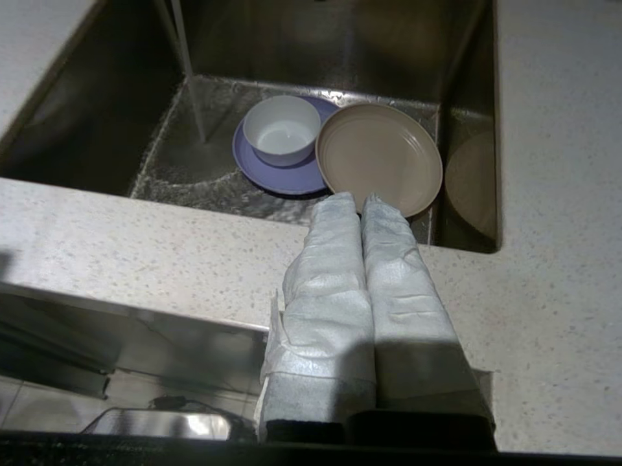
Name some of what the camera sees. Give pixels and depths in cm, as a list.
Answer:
- beige plate [379,157]: 61.6 cm
- white bowl [282,129]: 65.9 cm
- lilac plate [282,178]: 62.4 cm

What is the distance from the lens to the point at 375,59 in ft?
2.059

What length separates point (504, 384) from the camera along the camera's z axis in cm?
30.3

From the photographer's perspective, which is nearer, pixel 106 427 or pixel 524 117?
pixel 524 117

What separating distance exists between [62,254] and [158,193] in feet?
0.940

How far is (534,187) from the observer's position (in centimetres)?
37.4

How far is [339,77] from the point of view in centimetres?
66.6

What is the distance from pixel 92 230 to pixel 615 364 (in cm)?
43.5

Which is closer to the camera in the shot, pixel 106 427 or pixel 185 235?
pixel 185 235

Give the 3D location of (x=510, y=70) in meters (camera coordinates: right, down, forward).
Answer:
(0.209, -0.170, 0.434)

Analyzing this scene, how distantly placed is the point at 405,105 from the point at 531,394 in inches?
19.46

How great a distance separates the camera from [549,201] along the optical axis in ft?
1.204

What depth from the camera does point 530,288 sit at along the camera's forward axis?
1.096 feet

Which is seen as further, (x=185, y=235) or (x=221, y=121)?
(x=221, y=121)

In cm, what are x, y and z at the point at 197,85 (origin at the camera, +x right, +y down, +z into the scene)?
(-19.7, -25.5, 72.6)

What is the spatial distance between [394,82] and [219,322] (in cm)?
48.9

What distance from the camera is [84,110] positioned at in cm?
53.1

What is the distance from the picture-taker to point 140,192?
63.5 centimetres
